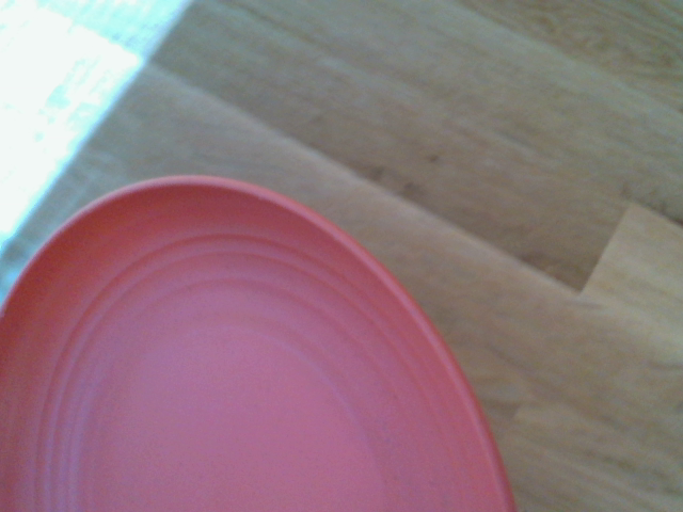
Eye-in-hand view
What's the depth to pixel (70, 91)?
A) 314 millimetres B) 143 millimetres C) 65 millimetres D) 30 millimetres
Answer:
A
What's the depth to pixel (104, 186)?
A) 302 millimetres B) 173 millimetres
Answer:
A
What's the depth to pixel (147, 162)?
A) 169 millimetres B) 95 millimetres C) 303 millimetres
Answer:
C
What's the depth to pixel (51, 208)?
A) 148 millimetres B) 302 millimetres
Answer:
B
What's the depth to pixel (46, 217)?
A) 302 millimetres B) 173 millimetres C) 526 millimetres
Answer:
A
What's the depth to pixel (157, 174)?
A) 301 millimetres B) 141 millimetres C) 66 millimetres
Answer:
A
